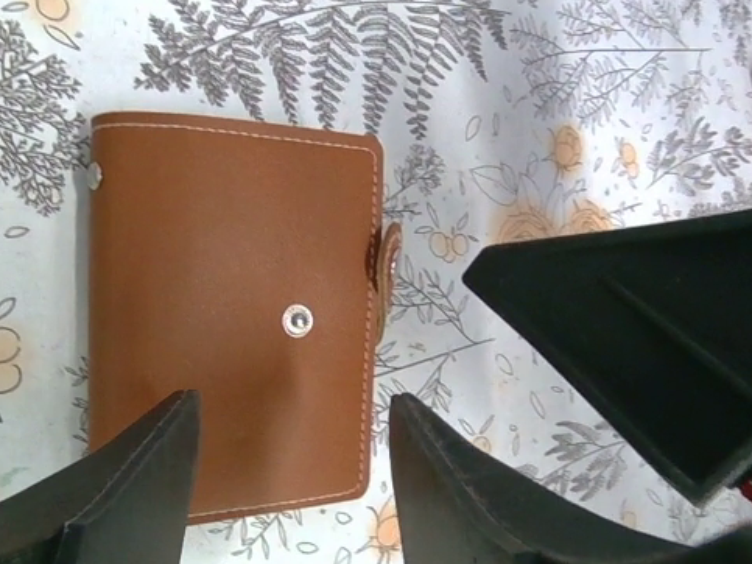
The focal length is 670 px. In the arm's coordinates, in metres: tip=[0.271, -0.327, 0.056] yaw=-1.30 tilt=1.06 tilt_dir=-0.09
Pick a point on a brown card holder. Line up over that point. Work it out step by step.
Brown card holder: pixel (245, 253)
Going straight down, the gripper lands at: (231, 401)
Gap right in the picture ≈ 0.000 m
Gap up in the picture ≈ 0.038 m
Picture right, in the arm's axes = (cos(yaw), sin(yaw)) = (cos(-1.30), sin(-1.30)) = (0.267, -0.964)
Picture up, in the arm's axes = (-sin(yaw), cos(yaw)) = (0.964, 0.267)
Move = gap right × picture right + gap up × picture up = 0.000 × (0.267, -0.964) + 0.038 × (0.964, 0.267) = (0.037, 0.010) m
Goal = tip + move = (0.271, -0.327) + (0.037, 0.010) = (0.308, -0.317) m
Distance to move = √(0.037² + 0.010²) = 0.038 m
Lined up already (within 0.02 m)? 0.038 ≥ 0.02, so no
